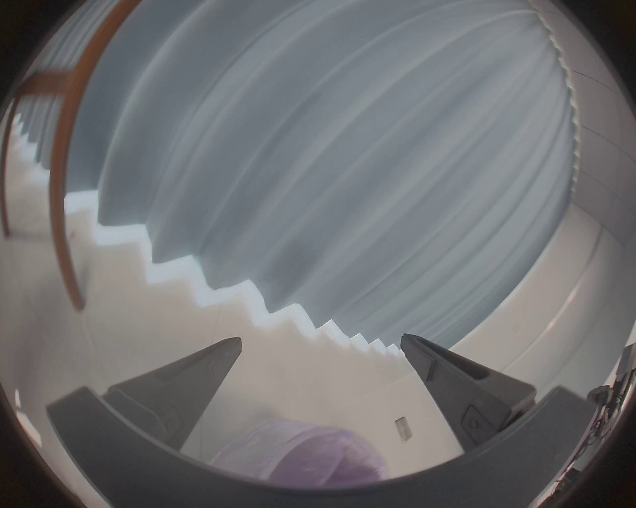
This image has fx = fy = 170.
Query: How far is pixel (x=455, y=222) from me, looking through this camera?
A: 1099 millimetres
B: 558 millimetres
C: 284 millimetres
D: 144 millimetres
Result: B
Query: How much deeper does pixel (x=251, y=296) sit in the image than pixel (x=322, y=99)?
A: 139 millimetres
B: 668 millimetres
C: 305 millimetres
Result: C
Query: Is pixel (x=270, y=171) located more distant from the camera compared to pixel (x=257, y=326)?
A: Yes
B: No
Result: B
